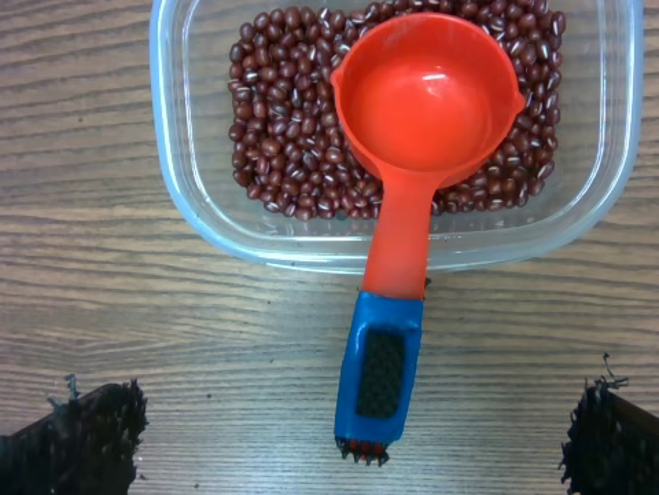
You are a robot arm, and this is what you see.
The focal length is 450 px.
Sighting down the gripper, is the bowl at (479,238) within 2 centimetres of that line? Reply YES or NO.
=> NO
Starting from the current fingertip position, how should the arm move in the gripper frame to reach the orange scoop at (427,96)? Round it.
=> Relative to the jaws and in their own frame, the orange scoop at (427,96) is 3 centimetres right, 5 centimetres up and 11 centimetres forward.
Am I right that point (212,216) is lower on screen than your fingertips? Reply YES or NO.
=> NO.
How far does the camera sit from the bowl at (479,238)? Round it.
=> The camera is separated from the bowl at (479,238) by 15 centimetres.
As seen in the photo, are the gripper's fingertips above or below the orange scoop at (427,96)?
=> The gripper's fingertips appear below the orange scoop at (427,96) in the photo.
